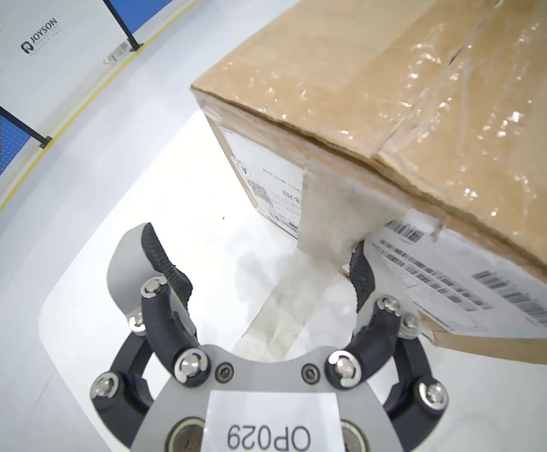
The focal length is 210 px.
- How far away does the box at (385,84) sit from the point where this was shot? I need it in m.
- 0.091 m
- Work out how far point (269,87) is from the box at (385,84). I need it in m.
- 0.057 m
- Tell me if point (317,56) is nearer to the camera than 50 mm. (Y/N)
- N
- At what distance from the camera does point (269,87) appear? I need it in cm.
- 10.7 cm
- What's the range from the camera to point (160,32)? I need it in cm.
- 208.4 cm
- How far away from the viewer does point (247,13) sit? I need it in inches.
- 71.7 in
